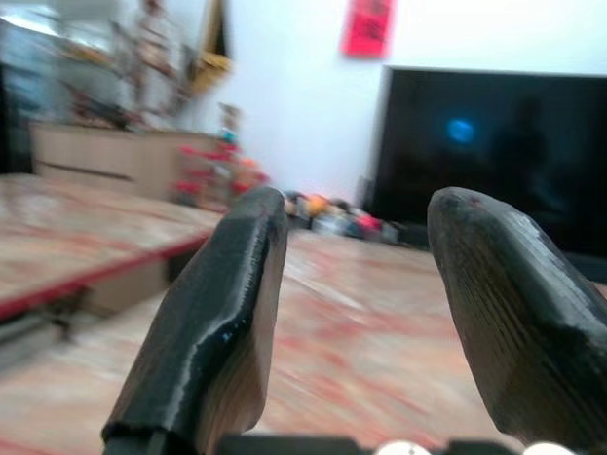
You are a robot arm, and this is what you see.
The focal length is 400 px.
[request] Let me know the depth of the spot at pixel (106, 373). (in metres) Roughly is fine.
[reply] 0.31 metres or so.
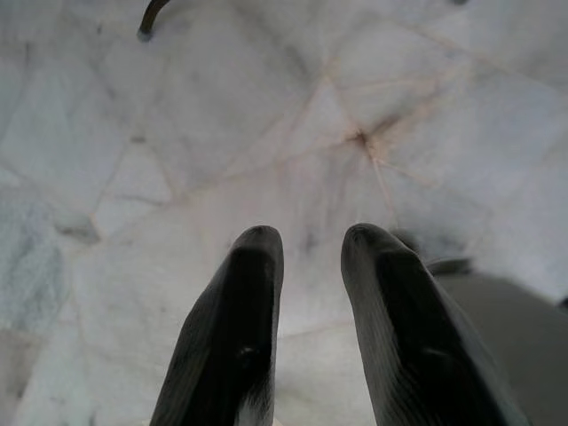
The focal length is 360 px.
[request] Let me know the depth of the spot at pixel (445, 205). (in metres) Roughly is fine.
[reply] 0.63 metres or so.
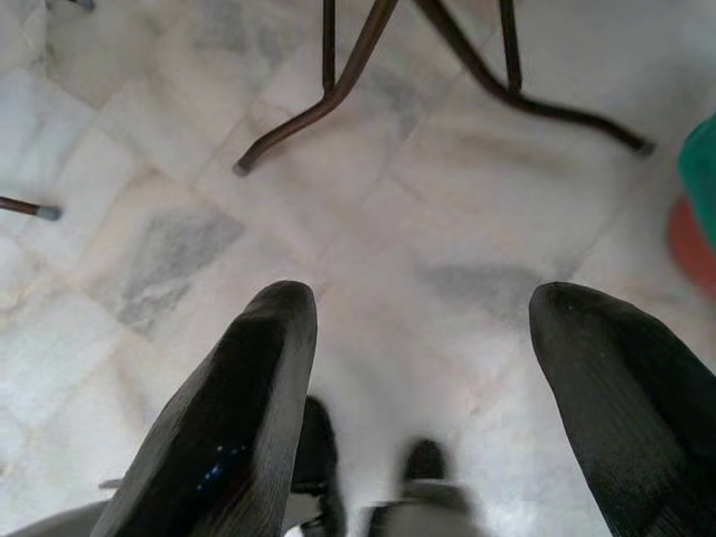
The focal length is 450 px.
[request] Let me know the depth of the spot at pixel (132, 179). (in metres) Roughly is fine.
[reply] 0.83 metres or so.
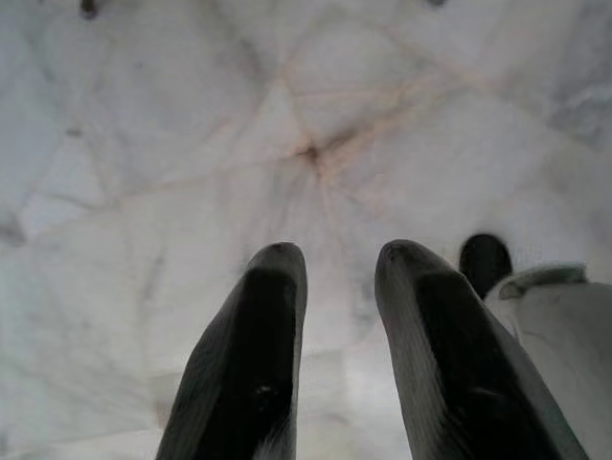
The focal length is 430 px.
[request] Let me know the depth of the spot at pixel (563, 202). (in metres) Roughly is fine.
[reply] 0.60 metres or so.
